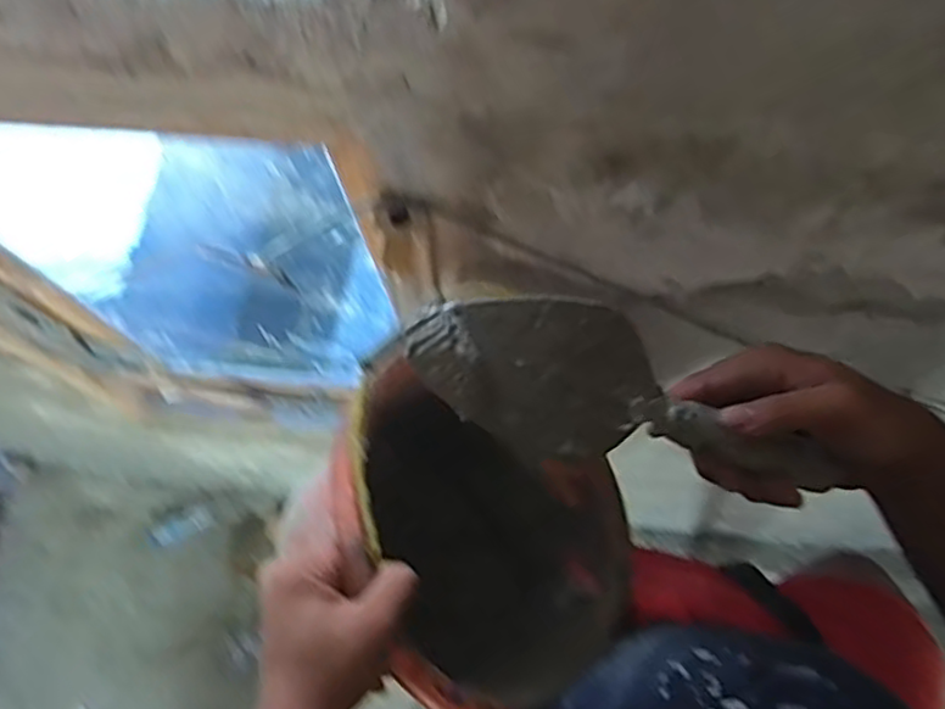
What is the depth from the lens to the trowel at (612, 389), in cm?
44.4
